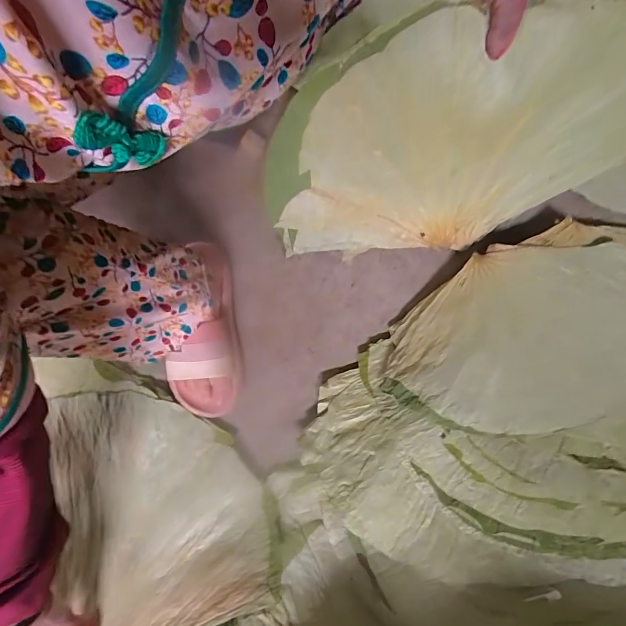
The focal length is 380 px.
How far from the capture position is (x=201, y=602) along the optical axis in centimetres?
44.1

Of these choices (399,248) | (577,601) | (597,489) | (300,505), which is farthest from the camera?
(399,248)

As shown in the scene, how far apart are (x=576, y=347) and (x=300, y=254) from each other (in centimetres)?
41.4

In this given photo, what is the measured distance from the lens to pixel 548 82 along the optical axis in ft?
1.344

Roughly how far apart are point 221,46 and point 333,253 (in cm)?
40.7

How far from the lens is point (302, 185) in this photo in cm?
54.2

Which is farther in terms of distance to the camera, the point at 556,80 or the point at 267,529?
the point at 267,529

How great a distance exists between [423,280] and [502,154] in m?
0.199

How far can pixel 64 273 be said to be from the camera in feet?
1.084

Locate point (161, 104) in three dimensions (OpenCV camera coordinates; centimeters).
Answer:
(-7.8, -10.7, 20.8)

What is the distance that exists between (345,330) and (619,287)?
409 mm

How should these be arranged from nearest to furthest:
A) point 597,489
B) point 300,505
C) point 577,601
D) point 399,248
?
point 577,601 → point 597,489 → point 300,505 → point 399,248

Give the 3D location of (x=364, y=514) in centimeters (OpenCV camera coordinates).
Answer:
(6.2, 24.1, 44.4)

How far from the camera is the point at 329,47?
1.355 feet

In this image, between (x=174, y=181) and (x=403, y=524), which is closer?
(x=403, y=524)

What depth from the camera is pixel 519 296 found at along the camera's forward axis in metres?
0.529

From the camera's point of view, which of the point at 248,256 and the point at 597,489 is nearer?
the point at 597,489

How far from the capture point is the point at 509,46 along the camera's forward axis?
1.234 feet

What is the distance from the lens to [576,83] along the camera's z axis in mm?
410

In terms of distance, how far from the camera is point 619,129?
1.541 feet

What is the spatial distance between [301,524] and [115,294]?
362 millimetres

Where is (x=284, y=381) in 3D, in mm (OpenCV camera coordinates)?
(-41, 101, 562)

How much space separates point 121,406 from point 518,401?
516 millimetres
